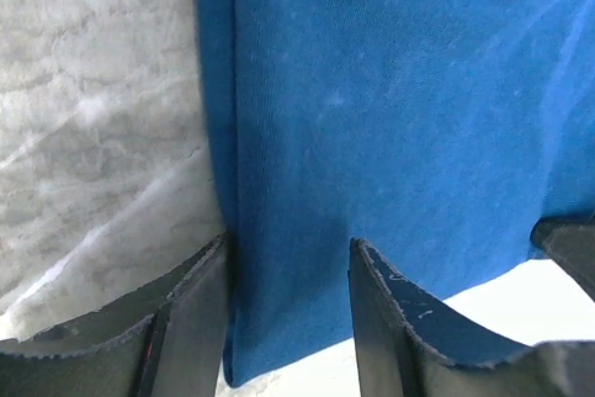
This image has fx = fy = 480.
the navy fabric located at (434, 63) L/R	right
